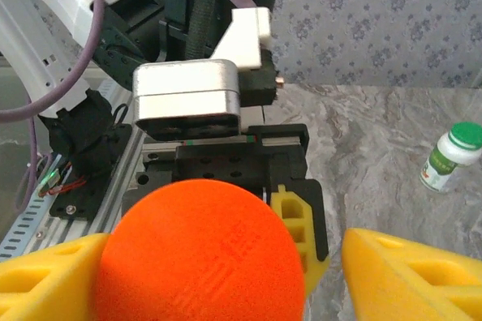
Taking the orange cap at (200, 251) as the fixed target, in which direction, right or left, must the white bottle travel within the frame?
(A) left
(B) right
A
would the white bottle travel farther from the camera or closer to it on its way to the orange cap at (200, 251)?
(A) farther
(B) closer
B
